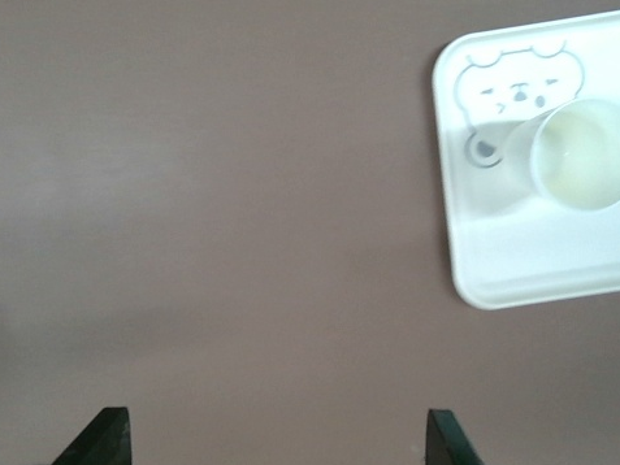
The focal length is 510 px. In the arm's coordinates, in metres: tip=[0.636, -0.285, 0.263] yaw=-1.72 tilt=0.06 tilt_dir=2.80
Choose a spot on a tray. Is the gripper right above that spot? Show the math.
Tray: at (514, 268)
Going straight down, the gripper lands at: (301, 272)
Offset right in the picture ≈ 0.180 m
Offset up in the picture ≈ 0.000 m
Picture right, in the arm's axes = (cos(yaw), sin(yaw)) = (cos(-1.72), sin(-1.72)) = (-0.149, -0.989)
Picture up, in the arm's axes = (-sin(yaw), cos(yaw)) = (0.989, -0.149)
Move = offset right · picture right + offset up · picture up = 0.180 · (-0.149, -0.989) + 0.000 · (0.989, -0.149) = (-0.027, -0.178) m
Goal = tip + move = (0.636, -0.285) + (-0.027, -0.178) = (0.609, -0.463) m
Length of the move = √((-0.027)² + (-0.178)²) = 0.180 m
Lined up (within 0.02 m)? 0.180 ≥ 0.02, so no
